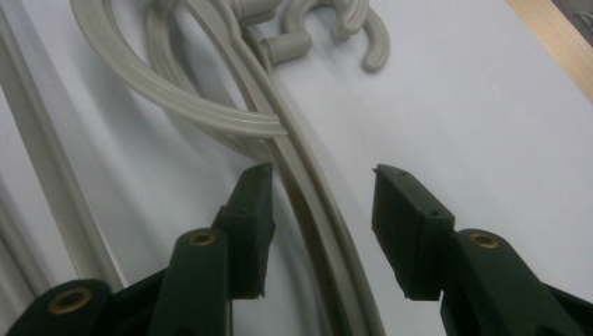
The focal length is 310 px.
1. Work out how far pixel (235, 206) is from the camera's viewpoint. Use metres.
About 0.076 metres.
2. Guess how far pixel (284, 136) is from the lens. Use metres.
About 0.133 metres.
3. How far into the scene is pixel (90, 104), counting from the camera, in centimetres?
About 13.3 centimetres.
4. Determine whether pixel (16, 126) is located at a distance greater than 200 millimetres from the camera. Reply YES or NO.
NO.
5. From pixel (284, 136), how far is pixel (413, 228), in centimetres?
About 7.3 centimetres.
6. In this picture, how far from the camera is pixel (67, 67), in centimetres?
About 13.6 centimetres.
